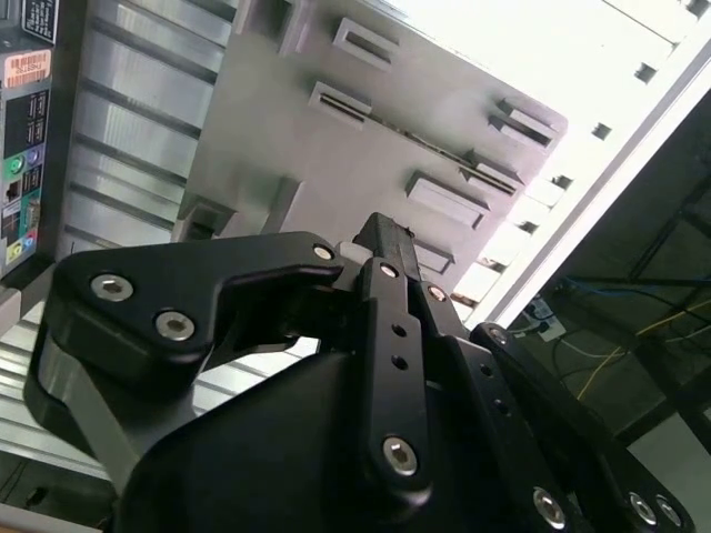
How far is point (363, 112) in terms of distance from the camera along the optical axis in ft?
0.897

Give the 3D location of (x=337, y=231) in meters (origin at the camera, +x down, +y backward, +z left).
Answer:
(-0.024, -0.328, 0.012)

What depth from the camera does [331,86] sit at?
0.903 ft

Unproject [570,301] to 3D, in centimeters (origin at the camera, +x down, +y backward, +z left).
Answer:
(11.5, -131.1, -64.8)

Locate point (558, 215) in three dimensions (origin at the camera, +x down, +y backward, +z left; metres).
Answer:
(-0.035, -0.325, -0.151)

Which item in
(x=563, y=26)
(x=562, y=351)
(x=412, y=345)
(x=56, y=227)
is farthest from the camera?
(x=562, y=351)

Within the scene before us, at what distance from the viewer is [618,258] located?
121.9cm

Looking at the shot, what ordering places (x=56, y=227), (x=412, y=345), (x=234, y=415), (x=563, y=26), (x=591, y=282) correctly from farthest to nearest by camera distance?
(x=591, y=282), (x=56, y=227), (x=563, y=26), (x=412, y=345), (x=234, y=415)

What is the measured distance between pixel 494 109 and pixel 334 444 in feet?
0.858

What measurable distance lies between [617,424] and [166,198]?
1881mm

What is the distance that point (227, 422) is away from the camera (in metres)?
0.066

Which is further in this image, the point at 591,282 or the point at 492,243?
the point at 591,282

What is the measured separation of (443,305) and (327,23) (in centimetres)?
20.5

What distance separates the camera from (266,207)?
32.1 centimetres

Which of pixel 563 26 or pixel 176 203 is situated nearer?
pixel 563 26

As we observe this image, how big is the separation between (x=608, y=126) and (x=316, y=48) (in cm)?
19.7

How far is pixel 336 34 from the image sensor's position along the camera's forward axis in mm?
239

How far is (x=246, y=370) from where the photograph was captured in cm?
42.0

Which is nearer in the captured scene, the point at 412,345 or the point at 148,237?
the point at 412,345

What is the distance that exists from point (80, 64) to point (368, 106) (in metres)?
0.177

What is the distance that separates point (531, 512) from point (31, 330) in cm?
46.5

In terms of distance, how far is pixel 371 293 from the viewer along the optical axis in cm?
10.8

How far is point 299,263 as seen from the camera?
0.107 m
